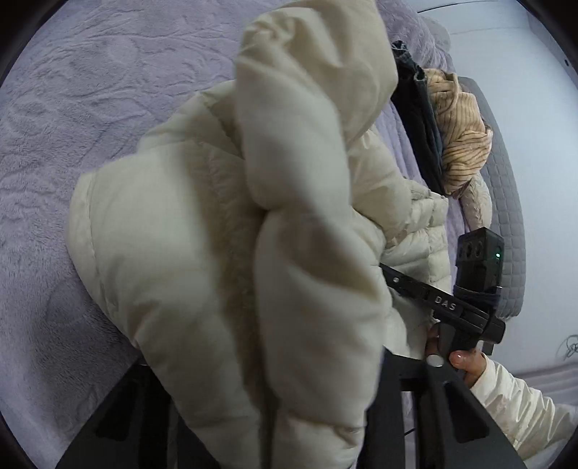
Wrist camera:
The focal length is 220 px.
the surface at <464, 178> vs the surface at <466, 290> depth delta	34.6 centimetres
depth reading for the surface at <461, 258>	19.4 centimetres
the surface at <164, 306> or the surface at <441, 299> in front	the surface at <164, 306>
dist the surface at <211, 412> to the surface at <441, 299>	16.9 centimetres
